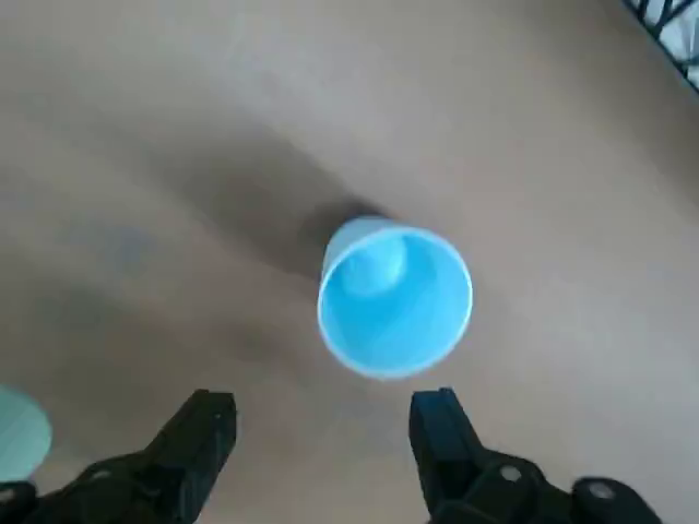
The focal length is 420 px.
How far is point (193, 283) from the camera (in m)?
0.269
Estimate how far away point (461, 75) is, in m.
0.254
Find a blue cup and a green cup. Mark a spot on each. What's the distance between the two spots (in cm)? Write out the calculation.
Blue cup: pixel (397, 297), depth ≈ 27.0 cm
Green cup: pixel (16, 437), depth ≈ 26.9 cm
Gap across the image ≈ 25.9 cm
Depth gap = 27.0 - 26.9 = 0.1 cm
Distance = √(gap across the image² + depth gap²) = √(25.9² + 0.1²) = 25.9 cm
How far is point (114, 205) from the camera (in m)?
0.248
